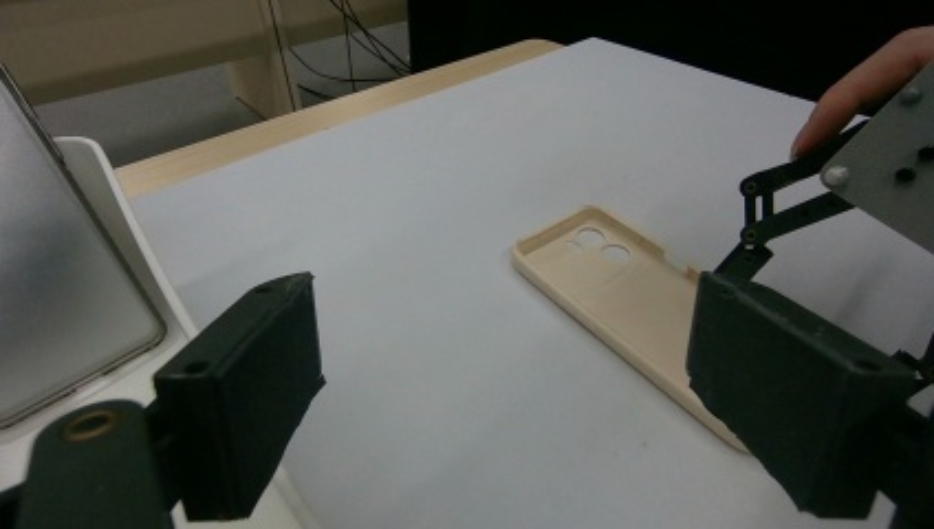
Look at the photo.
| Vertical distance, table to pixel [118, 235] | 6 centimetres |
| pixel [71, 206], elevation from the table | 7 centimetres |
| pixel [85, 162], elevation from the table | 9 centimetres |
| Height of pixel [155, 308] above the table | 2 centimetres |
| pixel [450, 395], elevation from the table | 0 centimetres |
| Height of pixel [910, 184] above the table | 11 centimetres |
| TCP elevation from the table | 12 centimetres |
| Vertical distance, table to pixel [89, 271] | 5 centimetres |
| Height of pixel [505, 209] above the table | 0 centimetres |
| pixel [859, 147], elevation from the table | 11 centimetres |
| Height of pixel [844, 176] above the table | 10 centimetres |
